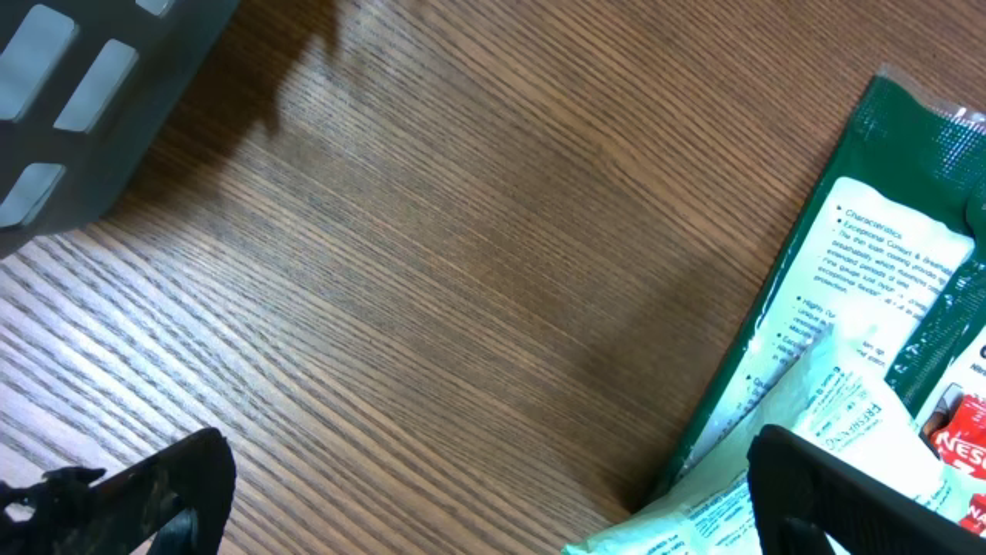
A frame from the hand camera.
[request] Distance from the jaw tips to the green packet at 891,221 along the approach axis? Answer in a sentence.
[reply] The axial distance from the jaws to the green packet at 891,221 is 9.6 centimetres.
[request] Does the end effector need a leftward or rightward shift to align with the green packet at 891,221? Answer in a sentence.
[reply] With the gripper as reference, the green packet at 891,221 sits to the right.
